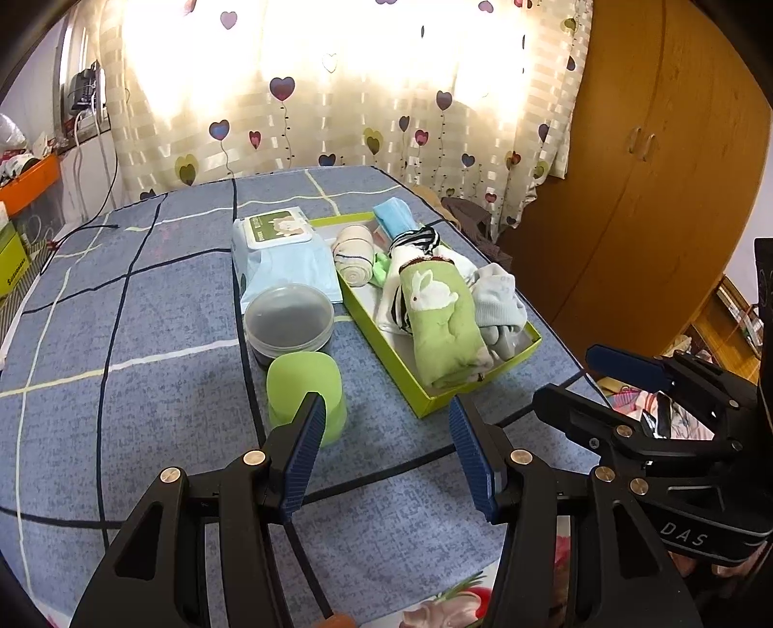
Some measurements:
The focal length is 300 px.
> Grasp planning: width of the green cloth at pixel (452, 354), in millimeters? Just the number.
52
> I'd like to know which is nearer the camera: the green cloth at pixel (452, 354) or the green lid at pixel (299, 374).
green lid
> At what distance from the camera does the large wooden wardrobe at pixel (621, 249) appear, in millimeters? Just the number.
692
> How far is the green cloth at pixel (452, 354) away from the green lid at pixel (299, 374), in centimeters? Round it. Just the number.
11
